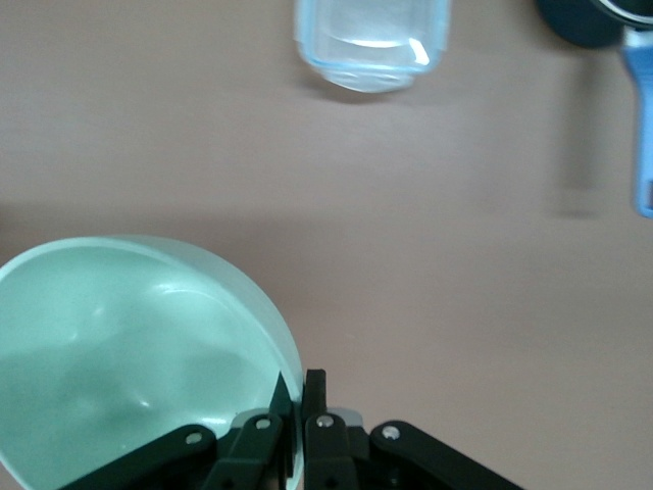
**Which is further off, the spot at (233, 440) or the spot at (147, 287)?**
The spot at (147, 287).

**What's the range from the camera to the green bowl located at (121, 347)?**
7.3 inches.

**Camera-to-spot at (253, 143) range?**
17.8 inches.

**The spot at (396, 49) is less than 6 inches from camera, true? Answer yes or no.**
No.

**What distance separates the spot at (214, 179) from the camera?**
18.1 inches.

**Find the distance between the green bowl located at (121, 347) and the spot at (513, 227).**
17.1 inches.

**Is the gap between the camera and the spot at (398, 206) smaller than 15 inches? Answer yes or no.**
No.

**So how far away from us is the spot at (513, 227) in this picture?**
18.6 inches.

